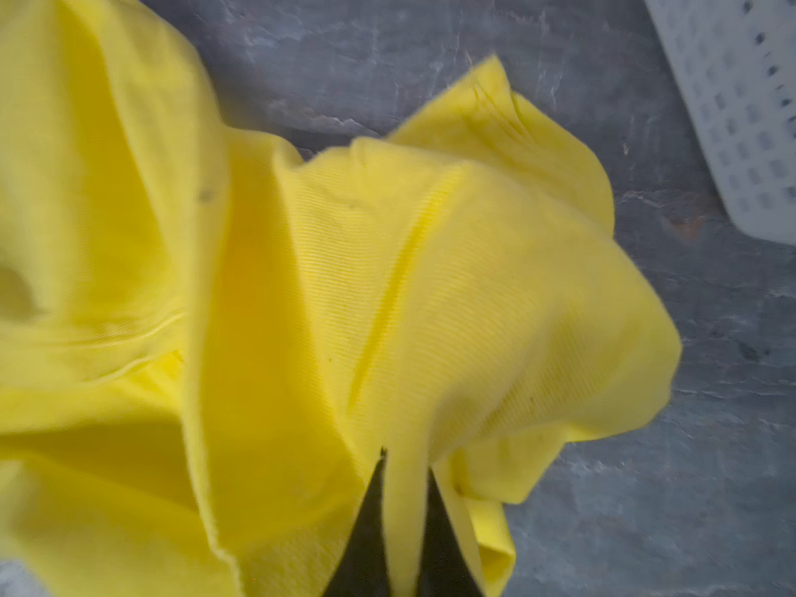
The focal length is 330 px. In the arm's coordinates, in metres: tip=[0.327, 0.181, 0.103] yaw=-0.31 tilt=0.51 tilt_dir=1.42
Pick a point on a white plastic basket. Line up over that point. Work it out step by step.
White plastic basket: at (771, 63)
Spot straight below the gripper: (397, 483)
Error right in the picture ≈ 0.134 m
Error up in the picture ≈ 0.131 m
Picture right, in the arm's axes = (cos(yaw), sin(yaw)) = (cos(-0.31), sin(-0.31)) = (0.952, -0.305)
Picture up, in the arm's axes = (-sin(yaw), cos(yaw)) = (0.305, 0.952)
Move = error right · picture right + error up · picture up = 0.134 · (0.952, -0.305) + 0.131 · (0.305, 0.952) = (0.168, 0.084) m
Target = tip + move = (0.327, 0.181) + (0.168, 0.084) = (0.495, 0.265) m
Distance to move = √(0.168² + 0.084²) = 0.188 m
Lined up to begin with (within 0.02 m)? 0.188 ≥ 0.02, so no
